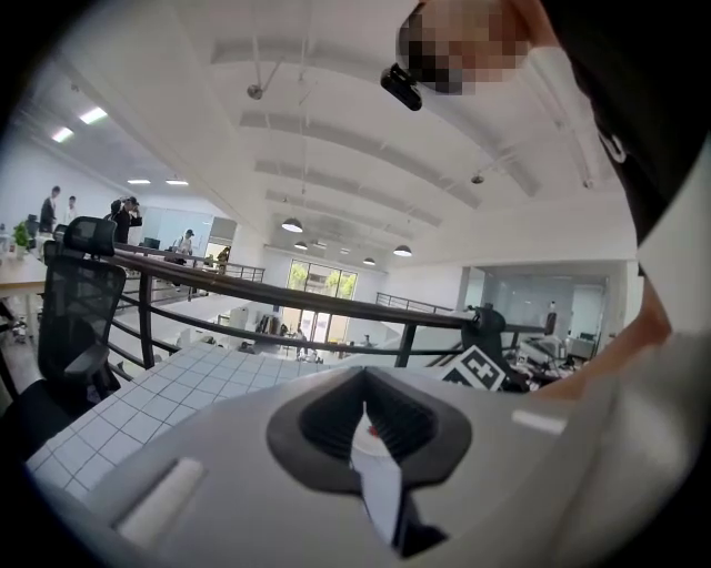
**Question:** Depth to point column 358, row 255, please. [metres] Round it.
**Answer:** Approx. 6.4 m

**Question:** How far into the scene is point column 354, row 234, counting from the camera? [metres] Round it.
**Answer:** Approx. 6.2 m

**Question:** How far would I have to move to get from point column 358, row 255 to point column 252, row 285 in a straight line? [metres] Round it.
**Answer:** Approx. 5.9 m

